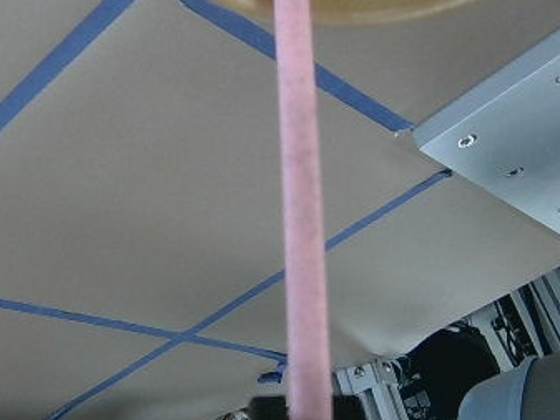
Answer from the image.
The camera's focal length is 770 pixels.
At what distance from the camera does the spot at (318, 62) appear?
353 millimeters

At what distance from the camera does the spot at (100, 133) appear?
355 millimeters

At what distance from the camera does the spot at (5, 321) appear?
487 millimeters

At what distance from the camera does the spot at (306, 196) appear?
146 millimeters

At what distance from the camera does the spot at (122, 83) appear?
330 millimeters

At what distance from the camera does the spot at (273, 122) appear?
383 millimeters

